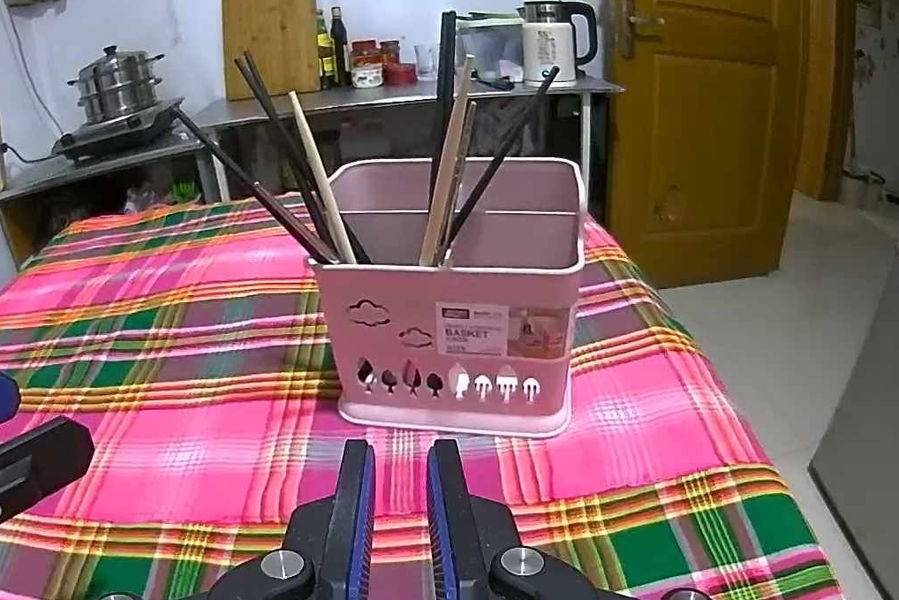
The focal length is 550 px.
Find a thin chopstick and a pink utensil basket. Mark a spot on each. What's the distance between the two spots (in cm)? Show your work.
Thin chopstick: pixel (274, 208), depth ≈ 28.1 cm
Pink utensil basket: pixel (465, 344), depth ≈ 29.2 cm
Gap in the image plane ≈ 12.5 cm
Depth gap = 29.2 − 28.1 = 1.1 cm
Distance = √(gap in the image plane² + depth gap²) = √(12.5² + 1.1²) = 12.5 cm
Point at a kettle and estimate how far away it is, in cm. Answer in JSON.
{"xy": [548, 33], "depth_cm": 120.7}
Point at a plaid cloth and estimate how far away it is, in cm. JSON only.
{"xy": [176, 328], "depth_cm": 45.4}
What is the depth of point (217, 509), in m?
0.283
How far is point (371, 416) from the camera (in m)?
0.336
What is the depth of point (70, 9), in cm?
139.7
